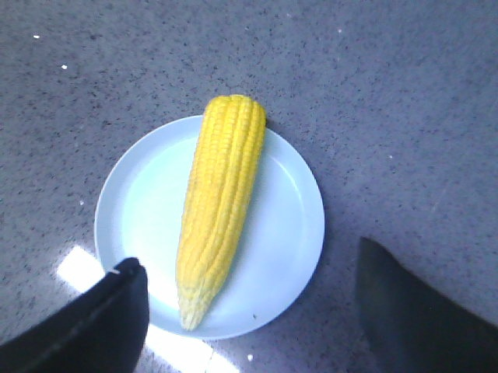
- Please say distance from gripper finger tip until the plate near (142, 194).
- Approximately 228 millimetres.
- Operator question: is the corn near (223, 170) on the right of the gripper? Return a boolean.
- false
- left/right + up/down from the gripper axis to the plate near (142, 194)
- 92 millimetres to the left / 57 millimetres down.
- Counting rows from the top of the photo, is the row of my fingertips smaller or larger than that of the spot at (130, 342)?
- Smaller.
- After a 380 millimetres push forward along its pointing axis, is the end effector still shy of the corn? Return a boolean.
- false
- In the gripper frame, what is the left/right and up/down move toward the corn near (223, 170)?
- 21 millimetres to the left / 21 millimetres down.
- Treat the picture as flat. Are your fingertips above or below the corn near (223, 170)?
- Below.
